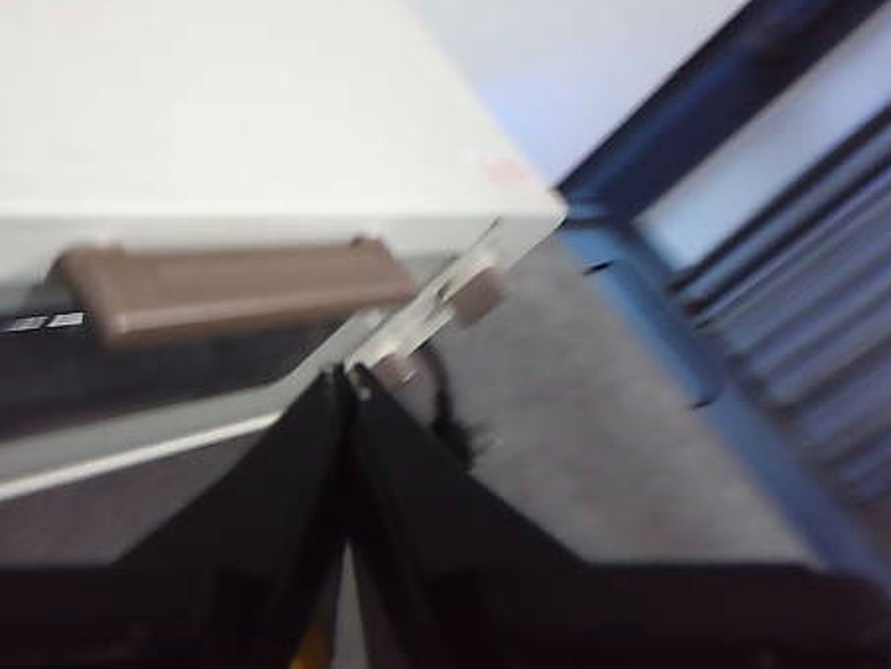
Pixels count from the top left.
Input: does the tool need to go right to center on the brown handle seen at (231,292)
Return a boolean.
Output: false
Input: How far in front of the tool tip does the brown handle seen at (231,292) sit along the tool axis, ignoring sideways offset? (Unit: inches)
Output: About 5.0 inches along the axis.
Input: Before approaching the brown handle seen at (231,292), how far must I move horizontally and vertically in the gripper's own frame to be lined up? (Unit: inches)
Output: It's 1.3 inches to the left and 1.6 inches down.
